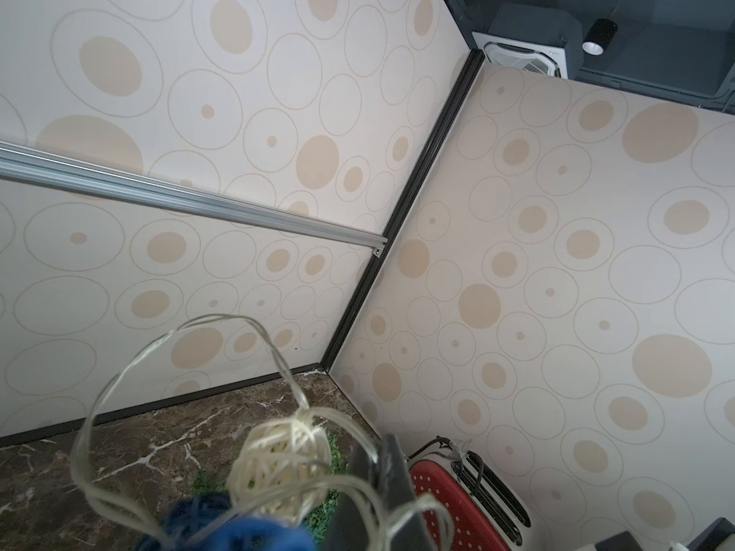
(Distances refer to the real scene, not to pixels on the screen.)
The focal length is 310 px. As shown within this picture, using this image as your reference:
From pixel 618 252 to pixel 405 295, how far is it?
495 mm

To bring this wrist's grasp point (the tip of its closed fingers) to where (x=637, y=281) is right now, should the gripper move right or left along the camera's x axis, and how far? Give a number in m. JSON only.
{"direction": "right", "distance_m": 0.512}

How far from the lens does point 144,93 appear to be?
413mm

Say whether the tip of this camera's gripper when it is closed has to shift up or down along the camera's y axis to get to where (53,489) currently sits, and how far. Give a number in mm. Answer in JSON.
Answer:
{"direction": "down", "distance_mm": 244}

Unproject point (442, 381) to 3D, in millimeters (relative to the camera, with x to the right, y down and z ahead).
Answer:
(199, 264, 811)

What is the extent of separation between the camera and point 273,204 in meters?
0.628

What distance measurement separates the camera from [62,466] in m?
0.489

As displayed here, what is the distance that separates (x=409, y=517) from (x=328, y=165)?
66.9 centimetres

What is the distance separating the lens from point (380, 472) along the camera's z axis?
86 mm

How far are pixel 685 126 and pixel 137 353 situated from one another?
1.089m

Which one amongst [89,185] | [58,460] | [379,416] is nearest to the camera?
[89,185]

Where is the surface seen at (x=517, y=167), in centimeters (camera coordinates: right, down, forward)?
(35.5, -23.7, 71.7)

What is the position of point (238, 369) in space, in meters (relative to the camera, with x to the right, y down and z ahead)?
(-0.333, 0.229, 0.809)

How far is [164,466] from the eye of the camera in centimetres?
55.4

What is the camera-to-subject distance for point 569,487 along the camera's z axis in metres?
0.629

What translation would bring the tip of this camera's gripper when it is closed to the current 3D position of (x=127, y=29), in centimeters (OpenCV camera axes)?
(-28.7, -32.5, 27.8)

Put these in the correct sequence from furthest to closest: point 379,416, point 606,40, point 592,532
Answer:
point 606,40
point 379,416
point 592,532

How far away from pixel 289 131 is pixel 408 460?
2.448 feet

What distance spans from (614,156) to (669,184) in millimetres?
103

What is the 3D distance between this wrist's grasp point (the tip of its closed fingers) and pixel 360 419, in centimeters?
84.5

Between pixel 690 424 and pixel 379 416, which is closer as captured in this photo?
pixel 690 424

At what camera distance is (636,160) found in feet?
1.909

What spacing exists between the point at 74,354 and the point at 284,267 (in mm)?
389

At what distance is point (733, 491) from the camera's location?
1.602 ft

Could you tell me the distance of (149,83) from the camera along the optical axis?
0.410 meters

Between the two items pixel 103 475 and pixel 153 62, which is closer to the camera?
pixel 153 62
